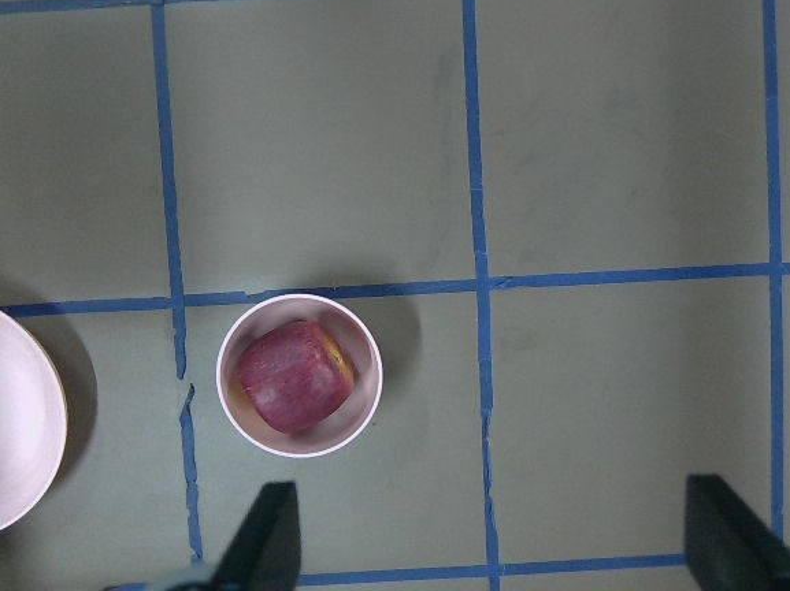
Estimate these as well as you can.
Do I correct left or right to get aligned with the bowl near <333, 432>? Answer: With respect to the fingers, the bowl near <333, 432> is located on the left.
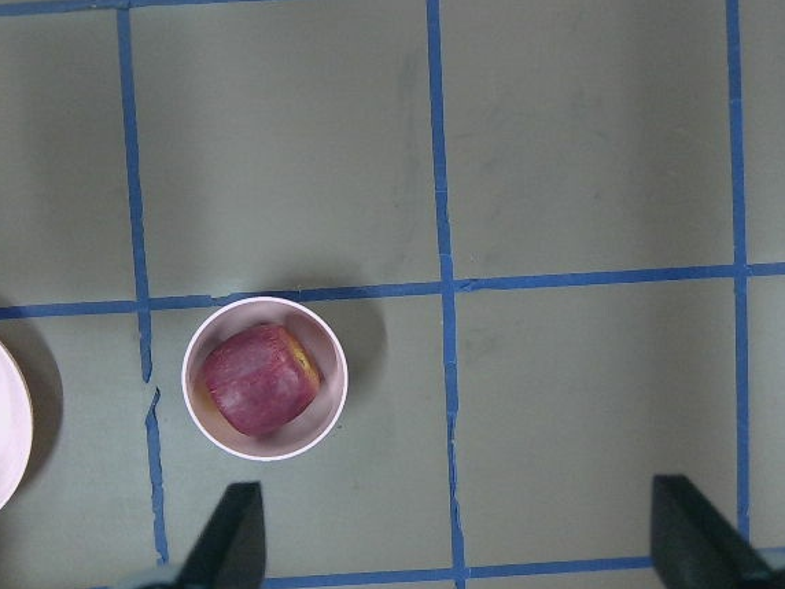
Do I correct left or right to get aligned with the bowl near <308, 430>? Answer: With respect to the fingers, the bowl near <308, 430> is located on the left.
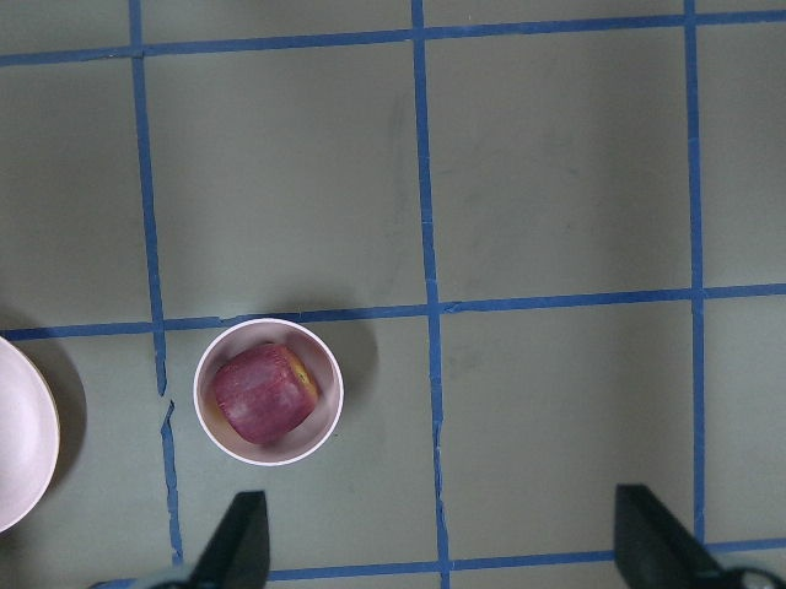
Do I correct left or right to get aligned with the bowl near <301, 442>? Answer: With respect to the fingers, the bowl near <301, 442> is located on the left.
